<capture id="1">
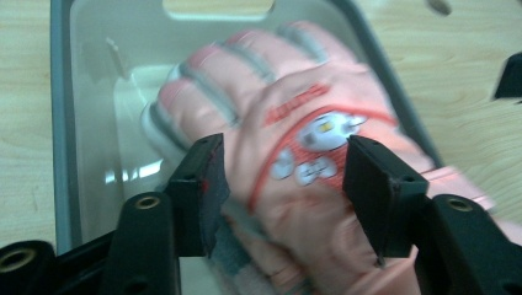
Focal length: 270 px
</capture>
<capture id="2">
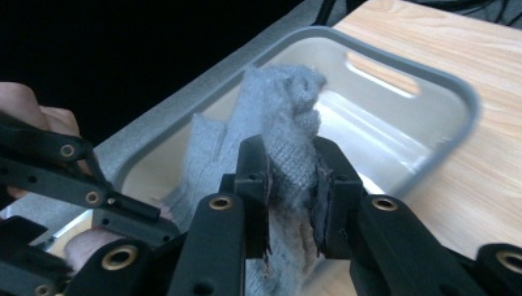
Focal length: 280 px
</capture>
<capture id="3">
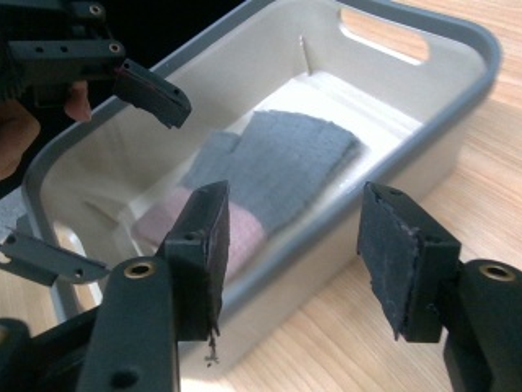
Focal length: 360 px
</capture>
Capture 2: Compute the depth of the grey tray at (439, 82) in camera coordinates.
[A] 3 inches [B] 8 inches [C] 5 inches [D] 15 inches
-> B
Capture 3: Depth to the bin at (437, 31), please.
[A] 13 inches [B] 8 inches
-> B
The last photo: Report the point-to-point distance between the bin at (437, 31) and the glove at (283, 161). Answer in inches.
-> 5 inches
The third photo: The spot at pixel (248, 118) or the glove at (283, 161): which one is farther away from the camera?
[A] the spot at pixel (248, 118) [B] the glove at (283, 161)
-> A
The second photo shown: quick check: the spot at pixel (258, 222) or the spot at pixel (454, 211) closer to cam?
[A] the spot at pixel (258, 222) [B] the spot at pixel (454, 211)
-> A
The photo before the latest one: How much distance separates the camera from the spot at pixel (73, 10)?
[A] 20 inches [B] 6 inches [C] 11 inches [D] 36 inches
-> A
